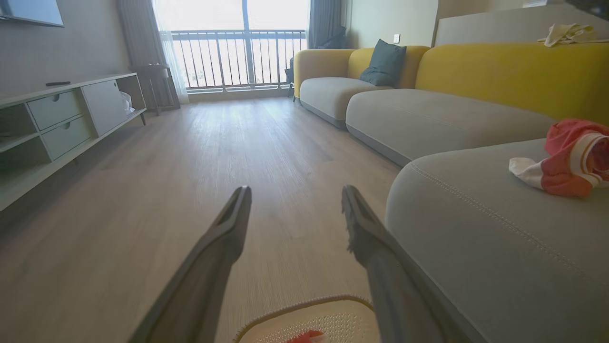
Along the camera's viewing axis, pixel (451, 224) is 48.8cm out.
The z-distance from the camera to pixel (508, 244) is 38.3cm.
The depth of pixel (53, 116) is 105.4cm.
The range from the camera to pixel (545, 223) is 36.5cm.
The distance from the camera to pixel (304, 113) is 247.1cm.
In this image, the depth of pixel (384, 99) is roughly 138.9cm.
